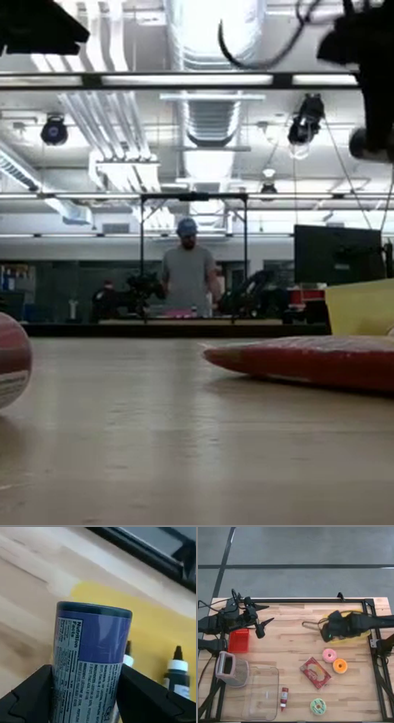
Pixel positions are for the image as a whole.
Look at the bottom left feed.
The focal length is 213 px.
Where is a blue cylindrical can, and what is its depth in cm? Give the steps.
Location: (87, 696)
Endpoints: (53, 679), (117, 685)
Size in pixels = √((117 − 53)² + (685 − 679)²) = 64 px
Actual size ≈ 2.8 cm
Distance = focal length × actual size / size in pixels = 213 × 2.8 / 64 = 9.3 cm
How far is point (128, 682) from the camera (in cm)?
8.7
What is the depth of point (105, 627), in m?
0.085
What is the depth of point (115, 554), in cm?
36.8
